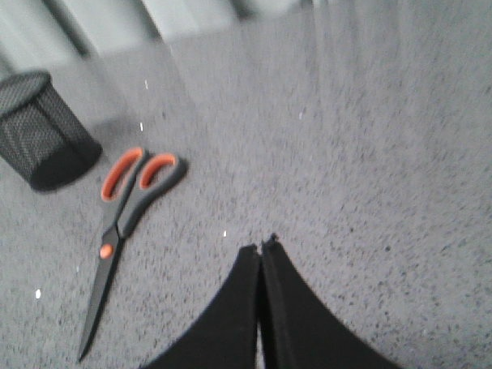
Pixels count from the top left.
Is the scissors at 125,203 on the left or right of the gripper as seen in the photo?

left

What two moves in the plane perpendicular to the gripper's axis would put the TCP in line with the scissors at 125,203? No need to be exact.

0.12 meters left / 0.08 meters down

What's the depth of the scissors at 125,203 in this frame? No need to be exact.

0.35 meters

